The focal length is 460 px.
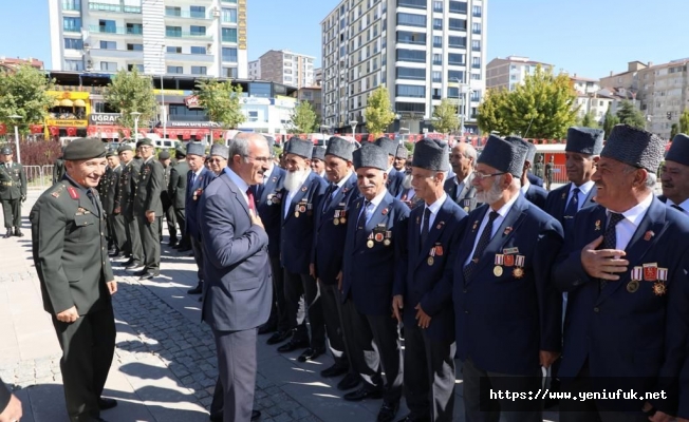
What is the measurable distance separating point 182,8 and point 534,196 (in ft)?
185

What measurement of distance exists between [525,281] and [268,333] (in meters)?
3.77

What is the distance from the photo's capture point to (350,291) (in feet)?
12.9

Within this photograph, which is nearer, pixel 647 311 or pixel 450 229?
pixel 647 311

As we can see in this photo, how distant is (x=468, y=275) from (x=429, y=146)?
3.47 ft

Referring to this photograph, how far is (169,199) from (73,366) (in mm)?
7113

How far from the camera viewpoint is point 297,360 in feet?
16.0

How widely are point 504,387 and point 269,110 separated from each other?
180ft

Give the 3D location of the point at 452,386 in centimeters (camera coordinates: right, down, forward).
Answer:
(78, 126, 332)

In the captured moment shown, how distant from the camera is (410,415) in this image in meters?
3.56

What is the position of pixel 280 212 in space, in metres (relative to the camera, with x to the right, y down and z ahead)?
(-0.80, 0.02, 5.81)

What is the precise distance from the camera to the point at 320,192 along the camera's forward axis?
5082 mm

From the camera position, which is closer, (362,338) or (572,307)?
(572,307)

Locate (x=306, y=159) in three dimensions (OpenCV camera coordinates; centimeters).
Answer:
(-44, -61, 546)

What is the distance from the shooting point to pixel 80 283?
3.54 metres

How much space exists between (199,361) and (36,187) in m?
22.4

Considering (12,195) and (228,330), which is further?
(12,195)

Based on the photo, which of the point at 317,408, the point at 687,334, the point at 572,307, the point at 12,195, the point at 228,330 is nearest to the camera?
the point at 687,334

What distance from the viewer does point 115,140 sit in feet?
134

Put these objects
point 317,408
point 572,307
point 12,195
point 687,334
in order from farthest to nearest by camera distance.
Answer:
point 12,195, point 317,408, point 572,307, point 687,334

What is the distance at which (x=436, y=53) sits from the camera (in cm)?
6619

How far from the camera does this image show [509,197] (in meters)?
2.85

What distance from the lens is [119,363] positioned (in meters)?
4.83
